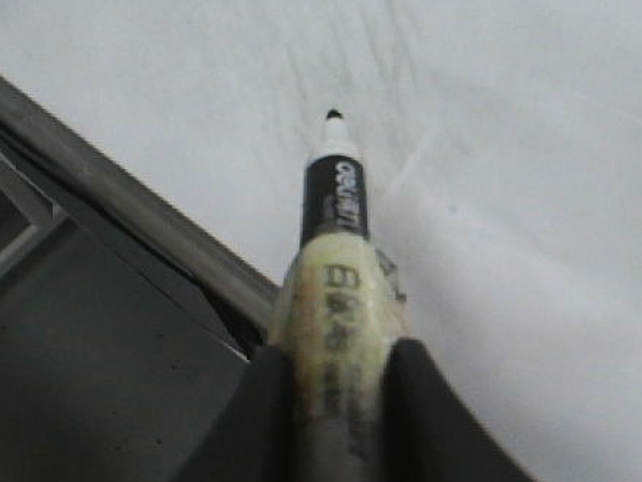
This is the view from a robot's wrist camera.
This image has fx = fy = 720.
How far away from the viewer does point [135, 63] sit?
30.6 centimeters.
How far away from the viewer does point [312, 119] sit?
26.1 centimeters.
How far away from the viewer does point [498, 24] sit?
21.1 centimeters.
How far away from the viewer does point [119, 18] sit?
30.4 centimeters.
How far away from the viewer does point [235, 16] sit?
26.9 centimeters.
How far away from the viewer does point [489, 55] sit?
21.6 centimeters.
